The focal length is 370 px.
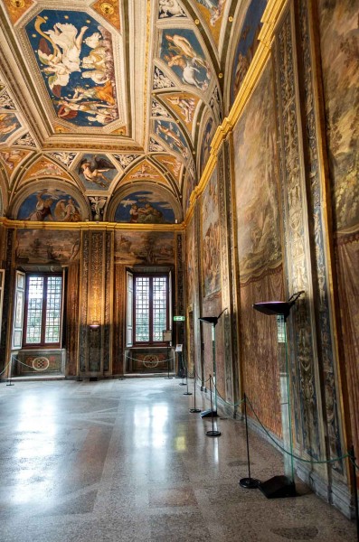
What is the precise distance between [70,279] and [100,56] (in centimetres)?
973

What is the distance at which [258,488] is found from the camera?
4.75 meters

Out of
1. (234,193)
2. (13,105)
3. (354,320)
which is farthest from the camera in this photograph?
(13,105)

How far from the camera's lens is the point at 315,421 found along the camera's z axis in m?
4.70

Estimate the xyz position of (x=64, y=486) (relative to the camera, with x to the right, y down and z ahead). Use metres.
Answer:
(-1.52, 2.85, 4.89)

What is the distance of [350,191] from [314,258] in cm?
100

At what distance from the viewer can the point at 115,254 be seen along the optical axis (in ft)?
57.5

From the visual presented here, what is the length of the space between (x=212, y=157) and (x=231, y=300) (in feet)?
14.8

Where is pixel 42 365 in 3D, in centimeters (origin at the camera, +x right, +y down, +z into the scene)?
(-618, 428, 1675)

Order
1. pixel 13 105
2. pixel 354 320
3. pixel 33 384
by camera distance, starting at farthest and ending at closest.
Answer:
pixel 33 384 > pixel 13 105 > pixel 354 320

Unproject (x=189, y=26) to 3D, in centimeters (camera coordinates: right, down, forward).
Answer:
(24, -592, 895)

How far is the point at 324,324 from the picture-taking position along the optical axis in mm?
4523

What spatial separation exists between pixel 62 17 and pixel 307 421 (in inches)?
410

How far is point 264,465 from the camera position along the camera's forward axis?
217 inches

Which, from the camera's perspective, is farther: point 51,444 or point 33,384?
point 33,384

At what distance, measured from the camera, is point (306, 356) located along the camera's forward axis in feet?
16.2

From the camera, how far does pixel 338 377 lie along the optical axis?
420 centimetres

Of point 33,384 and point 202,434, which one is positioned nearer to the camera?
point 202,434

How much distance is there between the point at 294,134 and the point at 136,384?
38.4 feet

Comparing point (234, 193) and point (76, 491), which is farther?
point (234, 193)

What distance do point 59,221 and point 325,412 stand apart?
50.8ft

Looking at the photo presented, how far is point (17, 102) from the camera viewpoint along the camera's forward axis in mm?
12086

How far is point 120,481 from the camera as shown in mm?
5020
